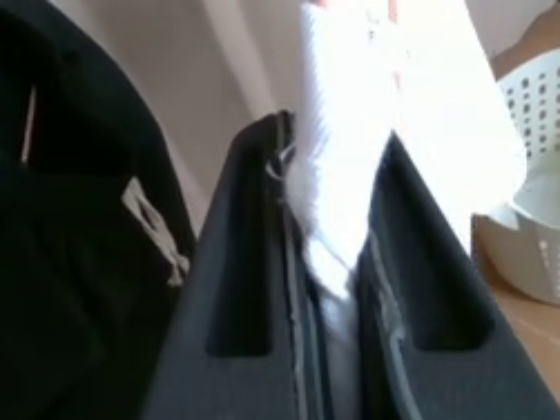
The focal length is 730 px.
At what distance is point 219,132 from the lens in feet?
3.383

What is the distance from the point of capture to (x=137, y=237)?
57.6 centimetres

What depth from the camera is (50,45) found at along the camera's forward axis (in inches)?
21.91

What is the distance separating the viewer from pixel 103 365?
518 mm

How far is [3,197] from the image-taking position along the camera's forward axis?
0.440 metres

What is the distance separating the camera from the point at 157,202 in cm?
62.2

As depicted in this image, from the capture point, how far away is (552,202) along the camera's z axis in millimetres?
1427

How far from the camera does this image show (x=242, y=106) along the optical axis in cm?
103.6
